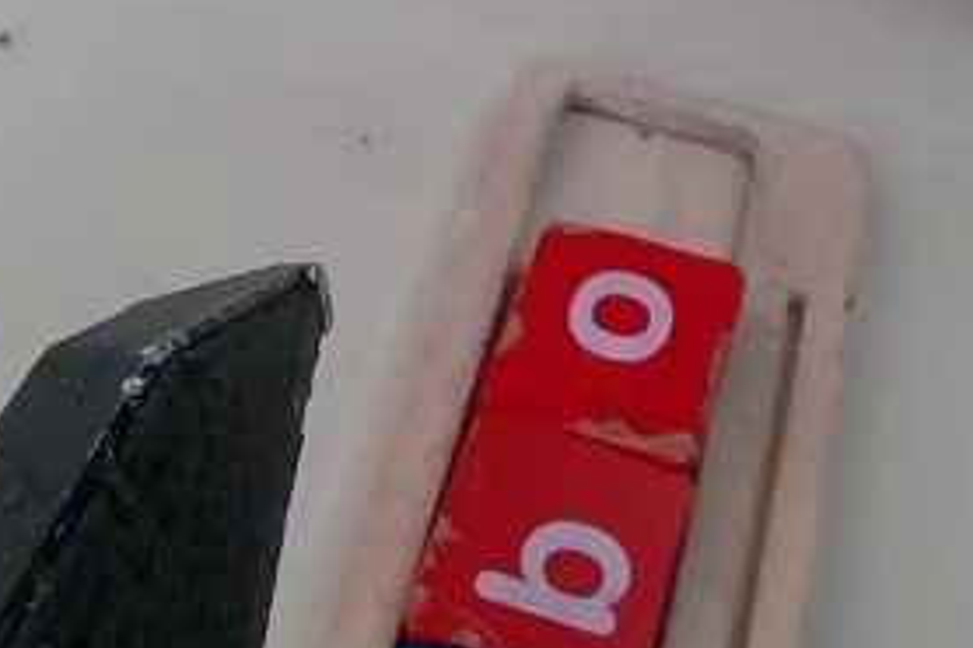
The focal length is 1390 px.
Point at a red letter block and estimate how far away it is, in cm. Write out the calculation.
Position in the image: (554, 551)
Opposite edges: (439, 519), (671, 587)
Span in pixels = √((671 - 439)² + (587 - 519)²) = 242 px
Real span ≈ 3.1 cm
Distance from the camera = focal length × real span / span in pixels = 1390 × 3.1 / 242 = 17.8 cm
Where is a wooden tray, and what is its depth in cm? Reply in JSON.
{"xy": [600, 148], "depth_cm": 21.4}
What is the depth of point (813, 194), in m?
0.218
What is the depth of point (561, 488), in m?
0.181
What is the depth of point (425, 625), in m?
0.169
